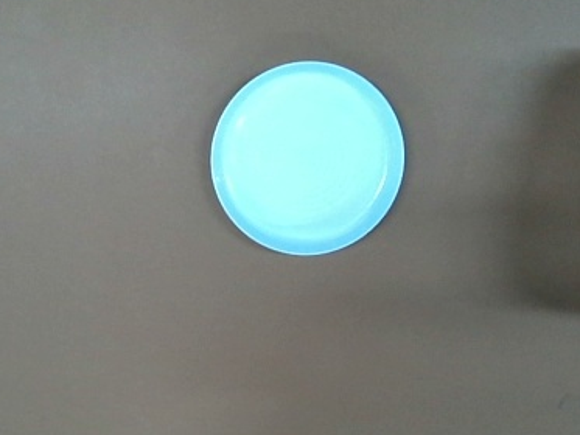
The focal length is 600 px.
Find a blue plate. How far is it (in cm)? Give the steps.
Position in the image: (308, 140)
Edge pixels: (210, 158), (403, 158)
Size in the image = 403 - 210 = 193 px
Real size ≈ 18.5 cm
Depth = focal length * real size / size in the image = 600 * 18.5 / 193 = 57.5 cm
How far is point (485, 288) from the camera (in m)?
0.61
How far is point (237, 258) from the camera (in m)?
0.62
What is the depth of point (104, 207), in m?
0.62
